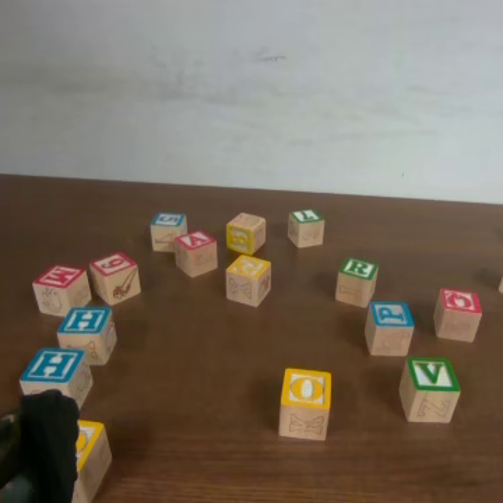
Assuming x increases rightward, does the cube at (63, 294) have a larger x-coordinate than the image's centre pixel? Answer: no
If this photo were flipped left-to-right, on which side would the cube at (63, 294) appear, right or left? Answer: right
